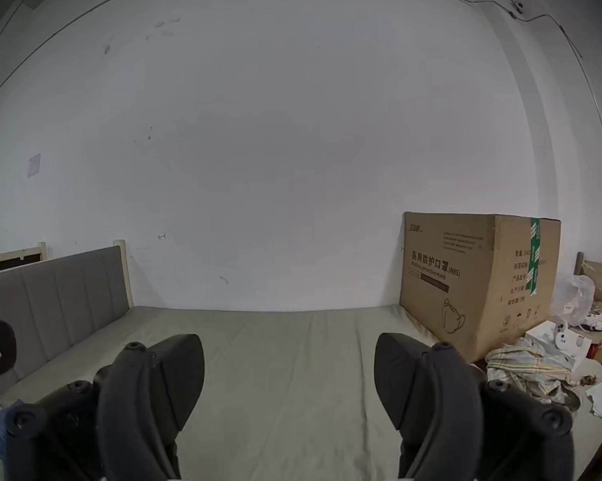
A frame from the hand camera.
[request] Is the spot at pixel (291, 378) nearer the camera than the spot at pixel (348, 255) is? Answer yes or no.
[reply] Yes.
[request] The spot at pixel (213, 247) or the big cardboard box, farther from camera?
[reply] spot at pixel (213, 247)
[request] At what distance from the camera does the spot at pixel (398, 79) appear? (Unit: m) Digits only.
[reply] 1.011
